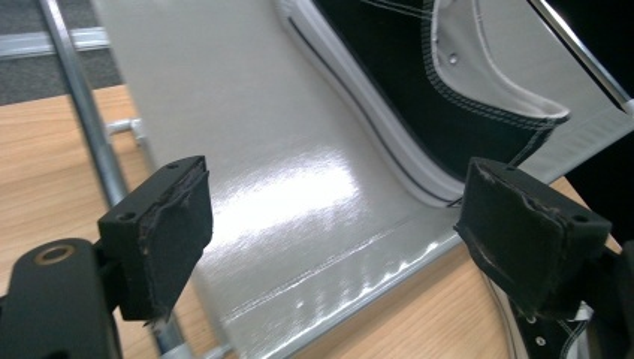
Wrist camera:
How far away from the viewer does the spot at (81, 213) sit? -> 0.313 metres
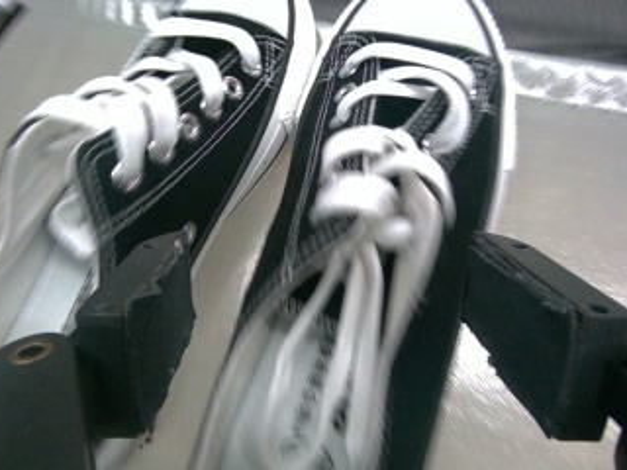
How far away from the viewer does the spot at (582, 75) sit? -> 0.224 metres
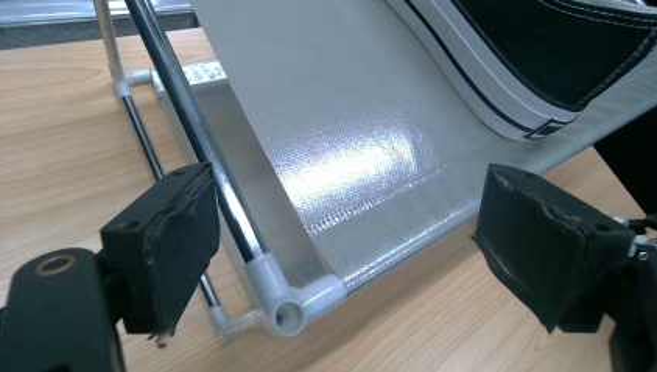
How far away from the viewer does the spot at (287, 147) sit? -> 0.144 metres
